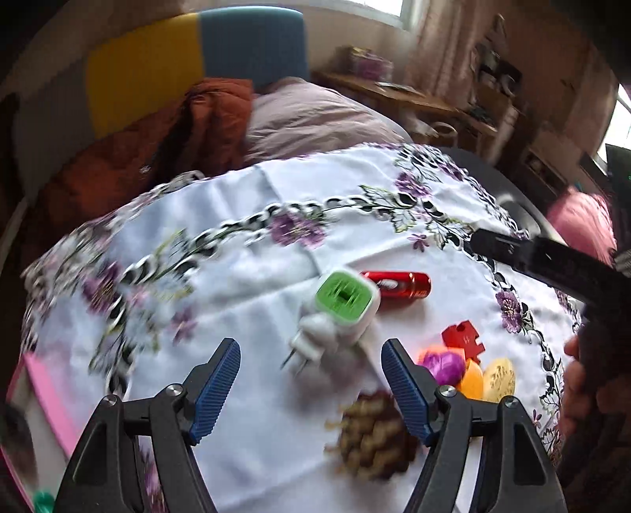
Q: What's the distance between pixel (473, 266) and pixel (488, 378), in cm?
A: About 15.3 centimeters apart.
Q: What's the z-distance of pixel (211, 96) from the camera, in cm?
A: The depth is 40.4 centimeters.
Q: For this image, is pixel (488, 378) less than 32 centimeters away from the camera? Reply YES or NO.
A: YES
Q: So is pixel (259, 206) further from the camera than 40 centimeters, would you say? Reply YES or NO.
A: NO
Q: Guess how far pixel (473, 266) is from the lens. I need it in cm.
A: 25.9 centimeters, roughly.
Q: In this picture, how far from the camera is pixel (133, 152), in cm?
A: About 38.8 centimeters.
